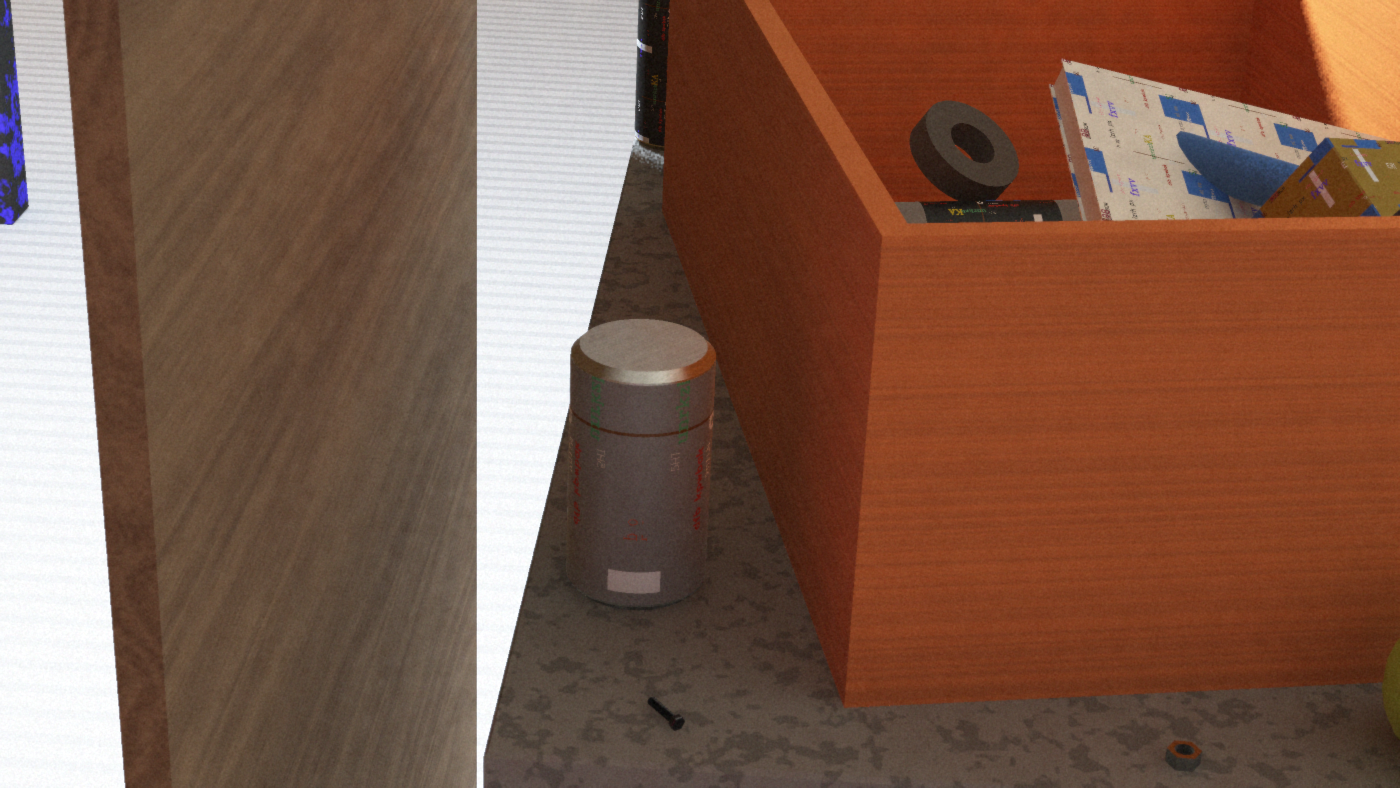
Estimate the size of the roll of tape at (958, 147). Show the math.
Real span ≈ 6.7 cm
Endpoints: (925, 114), (1002, 192)
Apparent span = √((1002 − 925)² + (192 − 114)²) = 110 px
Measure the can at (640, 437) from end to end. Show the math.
Real span ≈ 13.3 cm
Endpoints: (636, 609), (644, 319)
Apparent span = √((644 − 636)² + (609 − 319)²) = 290 px
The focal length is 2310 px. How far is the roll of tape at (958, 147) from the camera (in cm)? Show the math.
Depth = focal length × real span ÷ apparent span = 2310 × 6.7 ÷ 110 = 140.7 cm
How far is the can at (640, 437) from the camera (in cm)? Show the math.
Depth = focal length × real span ÷ apparent span = 2310 × 13.3 ÷ 290 = 105.9 cm
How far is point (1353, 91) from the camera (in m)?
1.375
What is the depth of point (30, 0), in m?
4.527
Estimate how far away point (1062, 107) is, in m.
1.199
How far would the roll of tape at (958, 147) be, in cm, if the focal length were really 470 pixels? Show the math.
Depth = focal length × real span ÷ apparent span = 470 × 6.7 ÷ 110 = 28.6 cm
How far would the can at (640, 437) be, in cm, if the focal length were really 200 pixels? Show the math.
Depth = focal length × real span ÷ apparent span = 200 × 13.3 ÷ 290 = 9.2 cm
